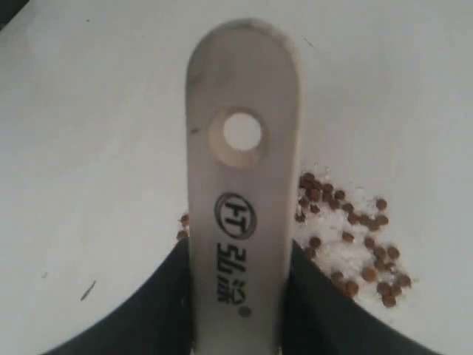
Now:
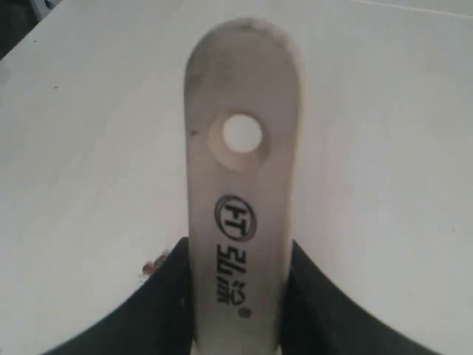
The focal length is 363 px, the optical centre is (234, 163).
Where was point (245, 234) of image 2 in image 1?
moved
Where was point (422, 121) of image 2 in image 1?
out of view
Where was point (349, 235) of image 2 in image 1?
[420, 156]
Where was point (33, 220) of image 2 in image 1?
[75, 145]
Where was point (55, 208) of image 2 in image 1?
[96, 134]
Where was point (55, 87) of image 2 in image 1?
[89, 22]
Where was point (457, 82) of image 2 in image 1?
out of view
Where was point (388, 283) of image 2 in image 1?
[470, 204]
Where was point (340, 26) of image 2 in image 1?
out of view
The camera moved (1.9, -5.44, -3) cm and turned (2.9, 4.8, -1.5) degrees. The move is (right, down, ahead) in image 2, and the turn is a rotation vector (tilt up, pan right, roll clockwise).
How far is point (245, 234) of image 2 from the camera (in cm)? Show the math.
Match in image 1: it moved, so can't triangulate
Depth by eye ~ 8.0 cm
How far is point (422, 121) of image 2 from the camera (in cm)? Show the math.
Match in image 1: out of view, so can't triangulate
Depth by eye ~ 46.0 cm
